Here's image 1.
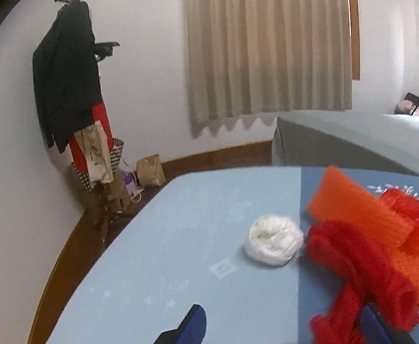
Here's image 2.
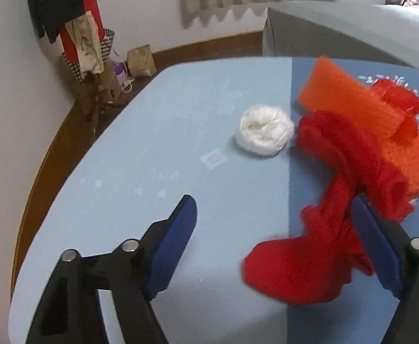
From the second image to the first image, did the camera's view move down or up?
Up.

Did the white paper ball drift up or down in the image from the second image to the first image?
Down.

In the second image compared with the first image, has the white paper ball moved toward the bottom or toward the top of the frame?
Toward the top.

